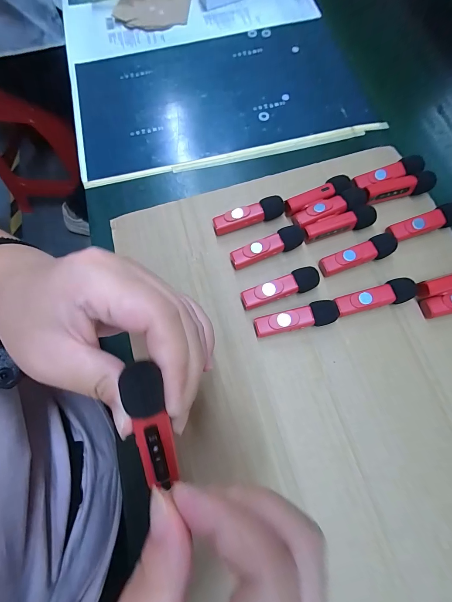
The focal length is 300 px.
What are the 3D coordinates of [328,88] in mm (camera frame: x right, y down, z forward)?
(140, -291, 406)

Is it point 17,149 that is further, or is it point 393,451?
point 17,149

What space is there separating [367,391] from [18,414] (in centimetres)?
26.7

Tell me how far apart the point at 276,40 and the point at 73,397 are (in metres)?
0.566

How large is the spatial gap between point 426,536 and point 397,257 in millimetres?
203

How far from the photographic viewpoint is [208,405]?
225mm

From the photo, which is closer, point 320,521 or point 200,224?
point 320,521

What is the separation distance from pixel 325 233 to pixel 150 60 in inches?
15.99

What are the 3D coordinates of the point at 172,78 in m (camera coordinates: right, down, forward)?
(-0.077, -0.323, 0.430)

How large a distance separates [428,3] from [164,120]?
0.648 meters

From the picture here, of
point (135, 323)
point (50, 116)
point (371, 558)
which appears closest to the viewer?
point (135, 323)

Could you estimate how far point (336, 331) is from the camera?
0.784ft

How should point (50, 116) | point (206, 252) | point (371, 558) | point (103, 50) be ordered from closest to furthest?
point (371, 558)
point (206, 252)
point (103, 50)
point (50, 116)

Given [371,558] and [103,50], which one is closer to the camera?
[371,558]

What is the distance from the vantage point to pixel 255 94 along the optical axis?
41.1 centimetres

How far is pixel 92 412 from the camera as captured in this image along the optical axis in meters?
0.335

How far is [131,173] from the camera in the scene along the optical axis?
1.238 feet

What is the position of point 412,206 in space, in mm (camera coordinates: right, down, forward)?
(172, -88, 274)

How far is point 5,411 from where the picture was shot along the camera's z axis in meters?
0.214

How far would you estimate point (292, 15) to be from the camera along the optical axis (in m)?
0.468

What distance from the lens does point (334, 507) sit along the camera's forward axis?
20.1 cm

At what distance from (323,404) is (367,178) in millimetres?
203

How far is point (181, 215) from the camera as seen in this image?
0.928 ft
